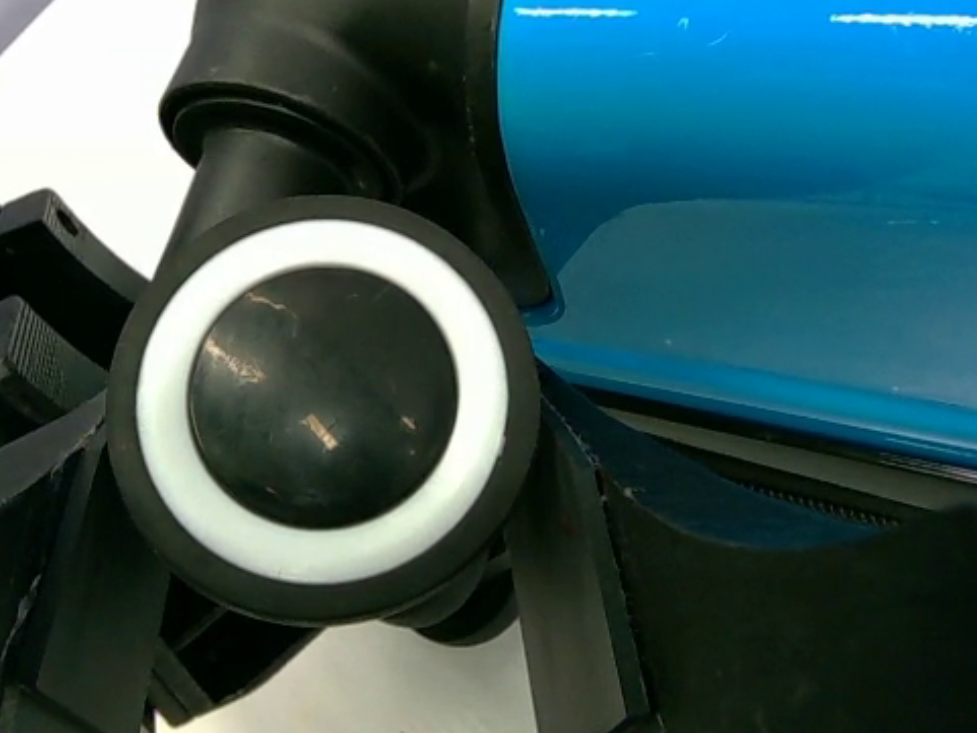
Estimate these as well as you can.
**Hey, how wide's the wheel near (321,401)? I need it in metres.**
Around 0.05 m.

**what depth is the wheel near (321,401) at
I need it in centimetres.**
Around 10 cm.

